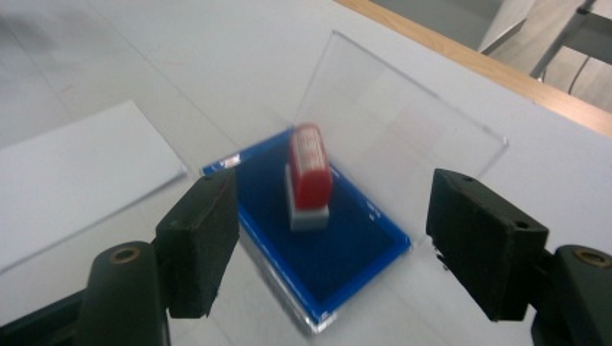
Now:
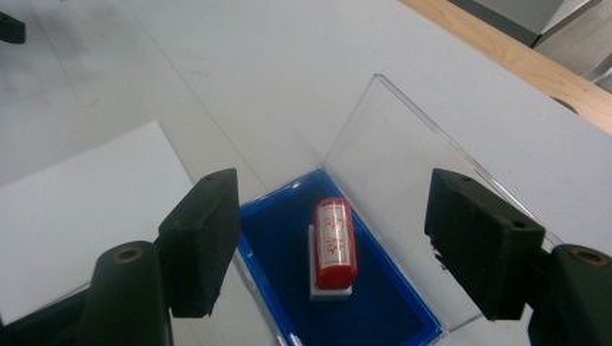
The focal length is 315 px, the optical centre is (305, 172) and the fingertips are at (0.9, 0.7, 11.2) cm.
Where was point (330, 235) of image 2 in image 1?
[306, 149]
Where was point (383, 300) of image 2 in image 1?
[358, 226]
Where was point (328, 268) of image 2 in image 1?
[305, 176]
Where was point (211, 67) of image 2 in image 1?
[182, 58]
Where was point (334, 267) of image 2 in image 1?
[310, 173]
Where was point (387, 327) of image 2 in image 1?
[363, 247]
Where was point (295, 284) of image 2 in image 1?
[275, 217]
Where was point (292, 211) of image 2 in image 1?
[267, 161]
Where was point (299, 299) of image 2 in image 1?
[282, 232]
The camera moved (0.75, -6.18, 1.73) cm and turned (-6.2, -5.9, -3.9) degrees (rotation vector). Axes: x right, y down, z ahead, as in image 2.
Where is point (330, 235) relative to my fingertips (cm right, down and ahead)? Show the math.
In image 1: (306, 149)
Lens distortion: small
Corrected for the turn = (306, 149) rotated by (6.2, 5.9, 3.9) degrees = (342, 115)
Shift in y = 115 - 235 = -120 px
Pixels from centre = 115 - 172 = -57 px
Depth = (focal length × move down - pixels from centre × move ahead) / shift = (315 × (-6.18) - (-57) × 1.73) / (-120) = (-1946.7 - (-98.61)) / (-120) = -1848.09 / (-120) = 15.4 cm
Right of the camera = (x - centre x) × depth / focal length = (330 - 305) × 15.4 / 315 = 1.2 cm
Down from the camera = (y - centre y) × depth / focal length = (235 - 172) × 15.4 / 315 = 3.1 cm
From the fingertips = (right, down, depth) - fingertips = (1.2, 3.1, 15.4) - (0.9, 0.7, 11.2) = (0.3, 2.4, 4.2) cm
If I closed now, would that point be between the fingertips? no
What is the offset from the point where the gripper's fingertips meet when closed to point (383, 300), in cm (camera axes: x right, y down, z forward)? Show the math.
In image 1: (358, 226)
Lens distortion: small
Corrected for the turn = (358, 226) rotated by (6.2, 5.9, 3.9) degrees = (388, 197)
Shift in y = 197 - 300 = -103 px
Pixels from centre = 197 - 172 = 25 px
Depth = (focal length × move down - pixels from centre × move ahead) / shift = (315 × (-6.18) - 25 × 1.73) / (-103) = (-1946.7 - 43.25) / (-103) = -1989.95 / (-103) = 19.3 cm
Right of the camera = (x - centre x) × depth / focal length = (383 - 305) × 19.3 / 315 = 4.8 cm
Down from the camera = (y - centre y) × depth / focal length = (300 - 172) × 19.3 / 315 = 7.8 cm
From the fingertips = (right, down, depth) - fingertips = (4.8, 7.8, 19.3) - (0.9, 0.7, 11.2) = (3.9, 7.1, 8.1) cm
If I closed now, would that point be between the fingertips? no
